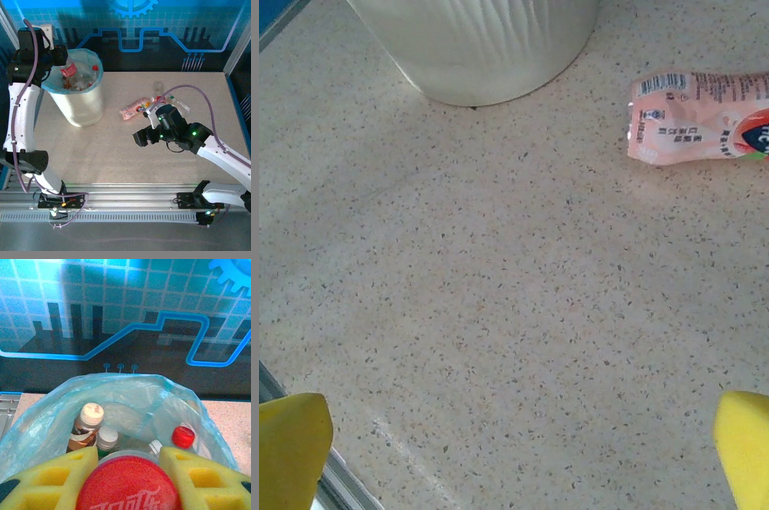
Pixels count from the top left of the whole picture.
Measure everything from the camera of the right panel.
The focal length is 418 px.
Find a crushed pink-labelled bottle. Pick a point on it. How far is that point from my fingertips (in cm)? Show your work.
Where the fingertips would meet: at (520, 413), depth ≈ 9.3 cm
Crushed pink-labelled bottle: at (736, 122), depth ≈ 29.0 cm
Forward = object depth − fingertip depth = 29.0 − 9.3 = 19.7 cm
Right of the fingertips ≈ 15.5 cm
Down from the fingertips ≈ -13.1 cm
Total distance = √(forward² + right² + down²) = √(19.7² + 15.5² + (-13.1)²) = 28.3 cm
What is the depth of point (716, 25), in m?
0.38
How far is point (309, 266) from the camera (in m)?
0.40
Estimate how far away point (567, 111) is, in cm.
38.6
